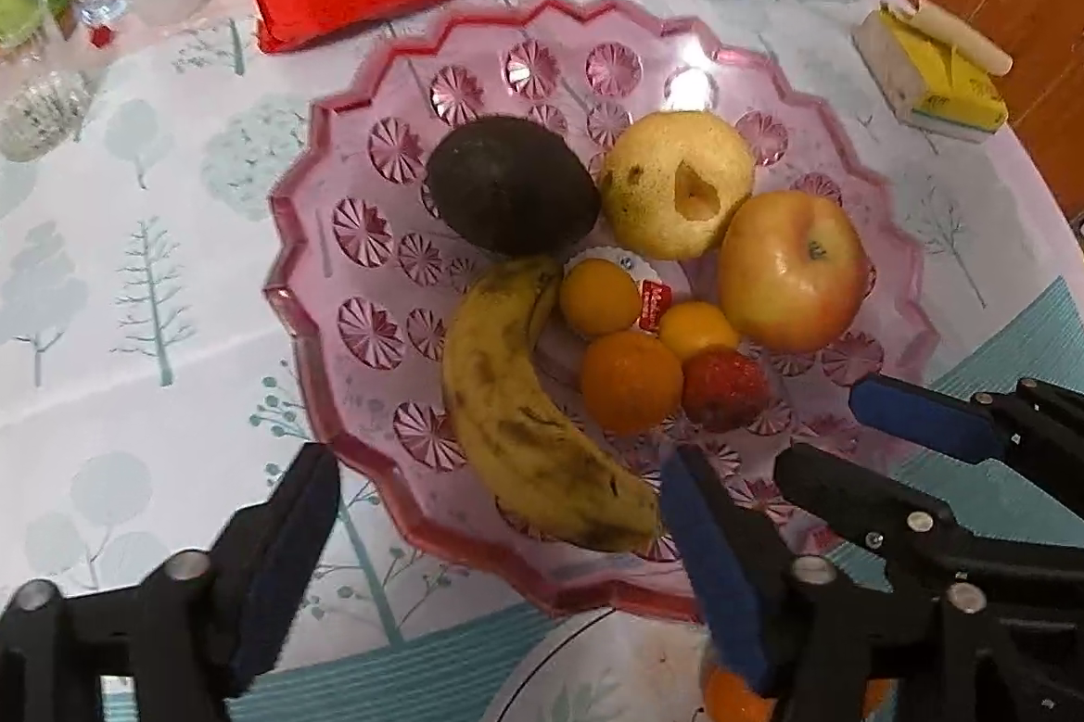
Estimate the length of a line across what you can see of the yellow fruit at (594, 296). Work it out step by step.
Physical size ≈ 3.3 cm
Endpoints: (560, 306), (636, 285)
Size in the image = √((636 - 560)² + (306 - 285)²) = 79 px
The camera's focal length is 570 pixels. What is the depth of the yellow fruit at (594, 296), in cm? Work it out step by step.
Depth = focal length × physical size / size in the image = 570 × 3.3 / 79 = 23.8 cm
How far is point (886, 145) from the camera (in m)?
0.343
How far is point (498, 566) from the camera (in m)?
0.149
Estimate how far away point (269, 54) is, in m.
0.315
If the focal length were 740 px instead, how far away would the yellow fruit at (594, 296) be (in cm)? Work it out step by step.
Depth = focal length × physical size / size in the image = 740 × 3.3 / 79 = 30.9 cm
